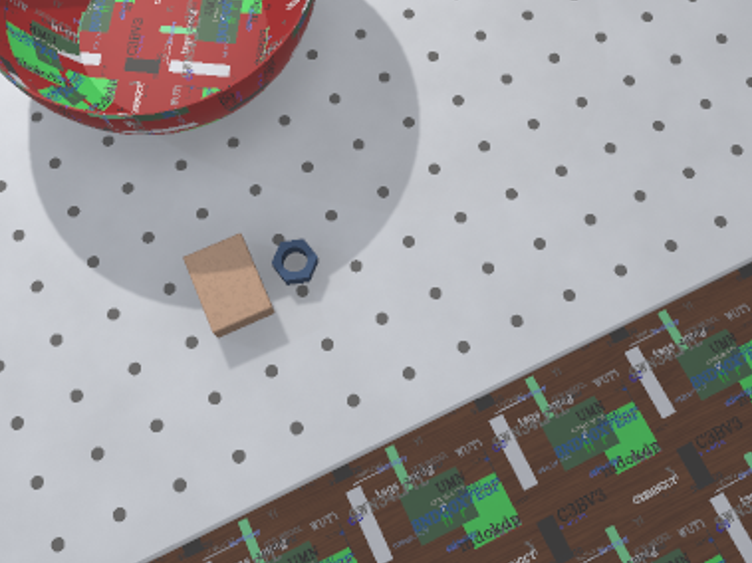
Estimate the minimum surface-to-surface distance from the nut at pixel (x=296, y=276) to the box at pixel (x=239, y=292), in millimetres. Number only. 10
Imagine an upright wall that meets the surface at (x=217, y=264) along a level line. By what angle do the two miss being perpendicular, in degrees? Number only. 0
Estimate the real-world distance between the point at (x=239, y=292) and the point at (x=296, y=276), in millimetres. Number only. 37
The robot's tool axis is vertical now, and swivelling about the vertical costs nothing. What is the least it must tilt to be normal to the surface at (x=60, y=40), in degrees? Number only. 49
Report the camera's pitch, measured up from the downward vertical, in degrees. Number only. 14
